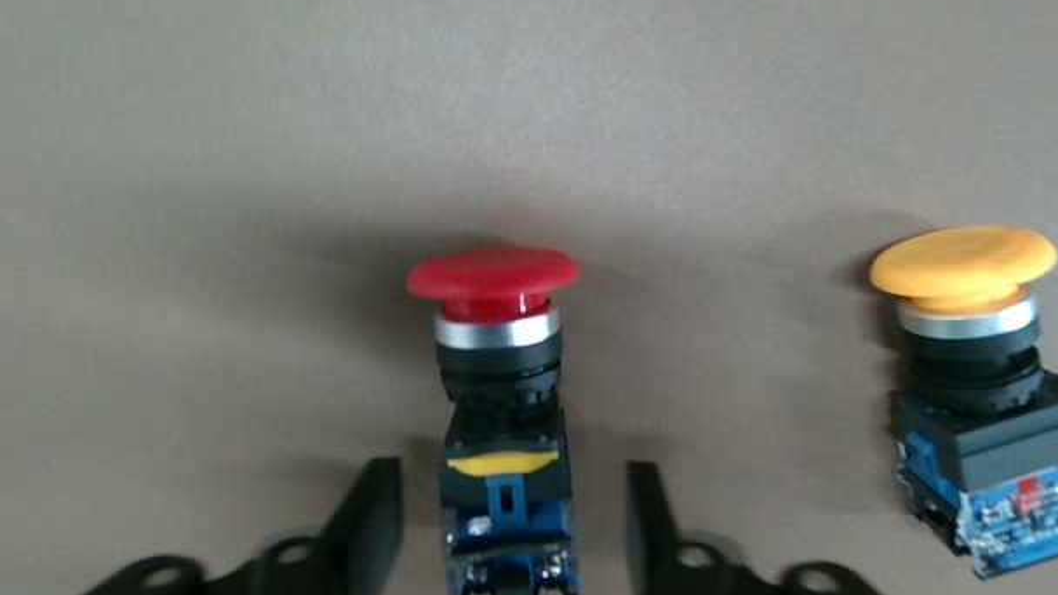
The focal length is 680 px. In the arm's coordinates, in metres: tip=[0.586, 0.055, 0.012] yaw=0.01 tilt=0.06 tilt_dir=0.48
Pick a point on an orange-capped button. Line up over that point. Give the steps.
Orange-capped button: at (985, 371)
Spot straight below the gripper: (516, 498)
Offset right in the image ≈ 0.110 m
Offset up in the image ≈ 0.031 m
Image right, in the arm's axes = (cos(yaw), sin(yaw)) = (cos(0.01), sin(0.01)) = (1.000, 0.010)
Image up, in the arm's axes = (-sin(yaw), cos(yaw)) = (-0.010, 1.000)
Move = offset right × image right + offset up × image up = 0.110 × (1.000, 0.010) + 0.031 × (-0.010, 1.000) = (0.110, 0.032) m
New position = tip + move = (0.586, 0.055) + (0.110, 0.032) = (0.696, 0.087) m
Length of the move = √(0.110² + 0.032²) = 0.115 m
Already lined up (within 0.02 m)? 0.115 ≥ 0.02, so no
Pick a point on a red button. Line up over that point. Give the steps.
Red button: at (495, 354)
Spot straight below the gripper: (516, 498)
Offset right in the image ≈ -0.005 m
Offset up in the image ≈ 0.039 m
Image right, in the arm's axes = (cos(yaw), sin(yaw)) = (cos(0.01), sin(0.01)) = (1.000, 0.010)
Image up, in the arm's axes = (-sin(yaw), cos(yaw)) = (-0.010, 1.000)
Move = offset right × image right + offset up × image up = -0.005 × (1.000, 0.010) + 0.039 × (-0.010, 1.000) = (-0.005, 0.039) m
New position = tip + move = (0.586, 0.055) + (-0.005, 0.039) = (0.581, 0.094) m
Length of the move = √((-0.005)² + 0.039²) = 0.039 m
Already lined up (within 0.02 m)? 0.039 ≥ 0.02, so no
